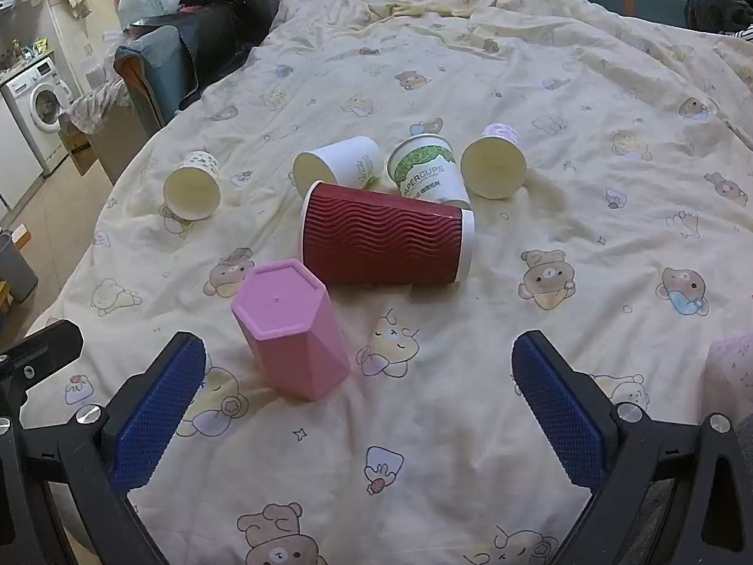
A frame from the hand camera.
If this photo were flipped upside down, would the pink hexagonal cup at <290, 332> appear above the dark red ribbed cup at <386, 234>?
Yes.
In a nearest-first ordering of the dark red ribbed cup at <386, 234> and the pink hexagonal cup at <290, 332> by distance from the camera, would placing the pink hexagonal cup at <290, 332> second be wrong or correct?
Wrong.
